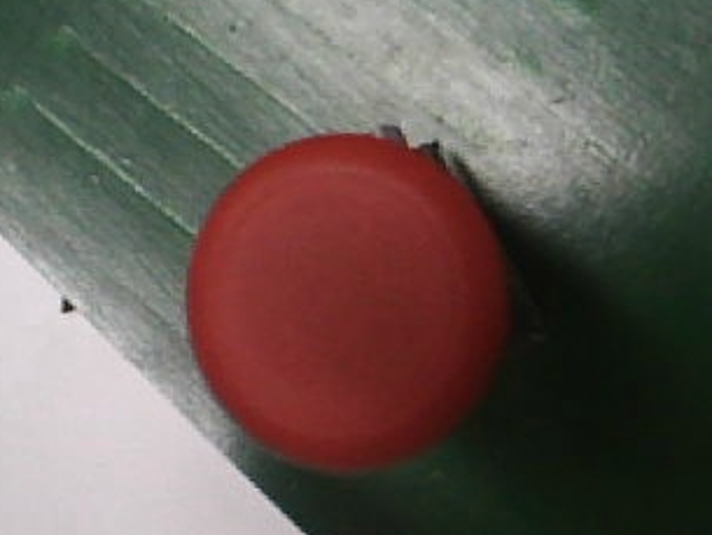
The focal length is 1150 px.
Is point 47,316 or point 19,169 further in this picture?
point 47,316

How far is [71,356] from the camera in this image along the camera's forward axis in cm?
29.8

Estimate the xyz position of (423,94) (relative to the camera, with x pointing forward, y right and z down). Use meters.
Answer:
(0.205, 0.012, -0.031)

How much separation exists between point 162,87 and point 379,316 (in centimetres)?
9.0

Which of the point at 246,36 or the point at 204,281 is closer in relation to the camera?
the point at 204,281

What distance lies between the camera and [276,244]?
147 mm

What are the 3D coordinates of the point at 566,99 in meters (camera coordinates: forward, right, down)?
(0.200, 0.037, -0.029)

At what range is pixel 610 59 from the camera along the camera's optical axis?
199 mm

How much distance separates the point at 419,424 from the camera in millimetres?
144

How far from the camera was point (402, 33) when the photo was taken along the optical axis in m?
0.206

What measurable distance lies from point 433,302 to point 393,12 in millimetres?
80

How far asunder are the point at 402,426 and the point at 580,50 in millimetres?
86

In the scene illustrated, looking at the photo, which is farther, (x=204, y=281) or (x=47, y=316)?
(x=47, y=316)

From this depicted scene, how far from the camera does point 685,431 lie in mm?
198

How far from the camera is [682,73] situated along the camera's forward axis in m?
0.196

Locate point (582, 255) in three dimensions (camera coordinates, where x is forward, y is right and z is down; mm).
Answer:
(200, 39, -2)

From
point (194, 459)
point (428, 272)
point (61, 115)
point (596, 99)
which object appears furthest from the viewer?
point (194, 459)

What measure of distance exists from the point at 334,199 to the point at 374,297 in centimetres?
1.3

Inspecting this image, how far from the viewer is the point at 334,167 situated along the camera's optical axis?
14.6cm

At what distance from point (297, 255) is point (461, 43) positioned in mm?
74

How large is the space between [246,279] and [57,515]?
0.568 ft

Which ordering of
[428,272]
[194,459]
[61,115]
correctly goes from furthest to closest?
[194,459], [61,115], [428,272]

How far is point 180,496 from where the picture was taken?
29.2 cm
